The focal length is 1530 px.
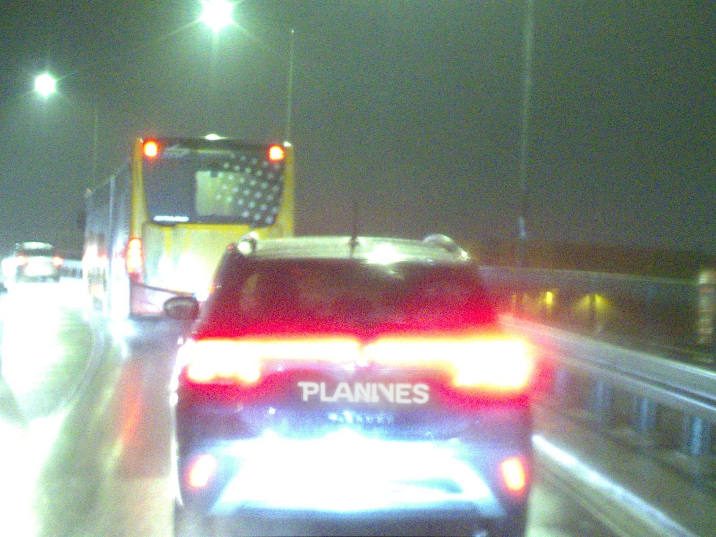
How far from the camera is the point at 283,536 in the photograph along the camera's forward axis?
6209mm

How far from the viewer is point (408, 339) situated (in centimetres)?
635

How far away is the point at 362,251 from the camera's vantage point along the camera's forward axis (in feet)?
21.4

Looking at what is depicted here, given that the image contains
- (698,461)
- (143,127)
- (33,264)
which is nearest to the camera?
(698,461)

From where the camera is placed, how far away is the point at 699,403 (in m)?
9.58

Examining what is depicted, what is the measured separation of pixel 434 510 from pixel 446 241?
121 centimetres

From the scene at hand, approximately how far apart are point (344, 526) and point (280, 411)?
54 cm

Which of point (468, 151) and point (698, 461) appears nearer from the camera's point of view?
point (468, 151)

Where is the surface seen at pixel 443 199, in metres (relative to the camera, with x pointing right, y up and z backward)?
(0.36, 0.29, -6.44)

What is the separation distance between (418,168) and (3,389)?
9.79m

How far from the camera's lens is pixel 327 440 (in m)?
6.29

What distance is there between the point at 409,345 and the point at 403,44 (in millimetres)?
1222

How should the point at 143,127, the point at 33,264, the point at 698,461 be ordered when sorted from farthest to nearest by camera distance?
the point at 33,264 > the point at 143,127 > the point at 698,461

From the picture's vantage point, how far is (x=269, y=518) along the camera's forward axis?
20.3 ft

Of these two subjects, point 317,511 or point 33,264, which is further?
point 33,264

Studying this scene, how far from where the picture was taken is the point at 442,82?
21.0 feet

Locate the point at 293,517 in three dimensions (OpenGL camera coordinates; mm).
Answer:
(-261, -1001, -6198)

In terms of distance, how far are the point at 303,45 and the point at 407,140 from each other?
0.59 m

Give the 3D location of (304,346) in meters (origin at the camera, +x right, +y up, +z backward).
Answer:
(-0.22, -0.32, -6.31)

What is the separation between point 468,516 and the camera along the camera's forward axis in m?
6.33

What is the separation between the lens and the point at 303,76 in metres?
6.34

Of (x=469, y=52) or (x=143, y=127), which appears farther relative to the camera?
(x=143, y=127)

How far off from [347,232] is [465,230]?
528 mm
